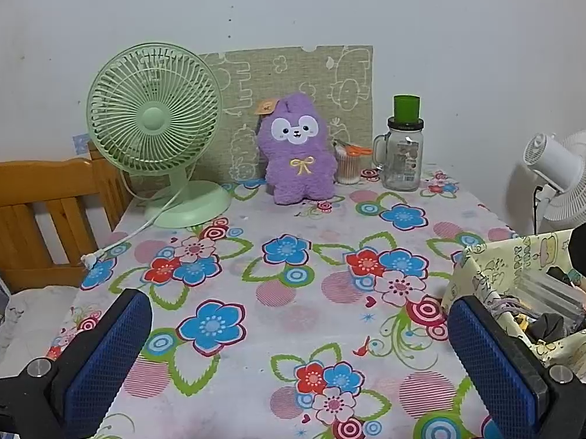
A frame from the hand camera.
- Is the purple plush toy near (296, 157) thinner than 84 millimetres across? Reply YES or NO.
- NO.
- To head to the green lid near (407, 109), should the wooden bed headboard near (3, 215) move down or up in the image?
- Up.
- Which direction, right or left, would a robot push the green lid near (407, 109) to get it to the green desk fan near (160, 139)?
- Left.
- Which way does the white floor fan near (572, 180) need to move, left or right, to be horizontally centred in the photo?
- Left.
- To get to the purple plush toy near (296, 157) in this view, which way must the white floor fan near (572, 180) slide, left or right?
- Left.
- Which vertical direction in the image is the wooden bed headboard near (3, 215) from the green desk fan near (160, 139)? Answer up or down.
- Down.
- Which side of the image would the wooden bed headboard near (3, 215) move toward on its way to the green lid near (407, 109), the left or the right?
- Right.
